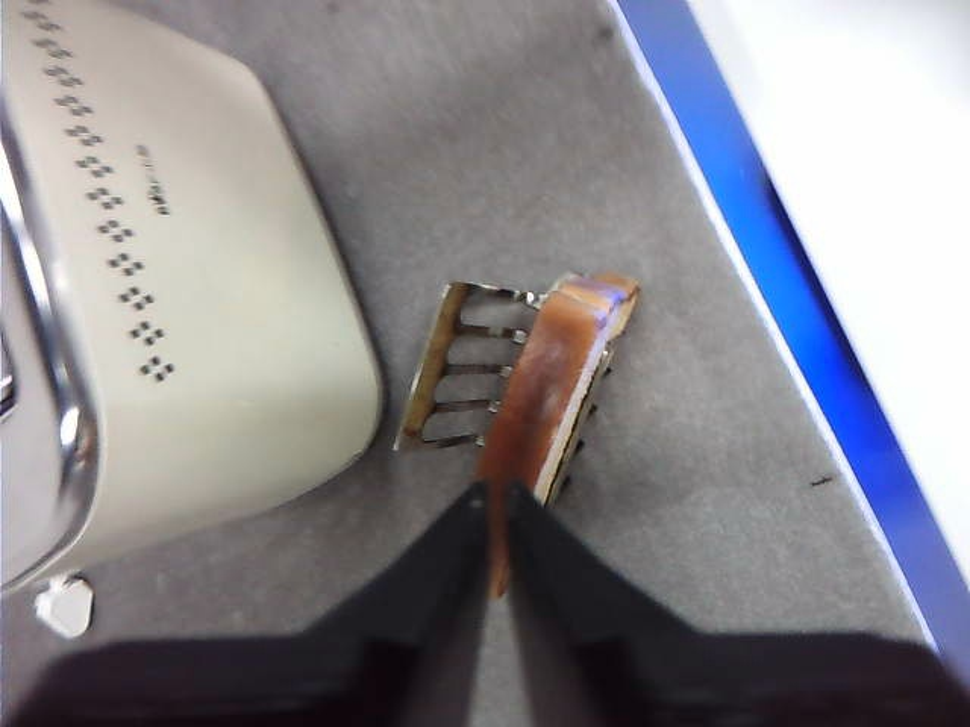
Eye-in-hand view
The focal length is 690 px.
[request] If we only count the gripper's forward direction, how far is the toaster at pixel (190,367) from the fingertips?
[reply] 13.5 centimetres ahead.
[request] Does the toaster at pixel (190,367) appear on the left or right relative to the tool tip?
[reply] Left, judging by the image.
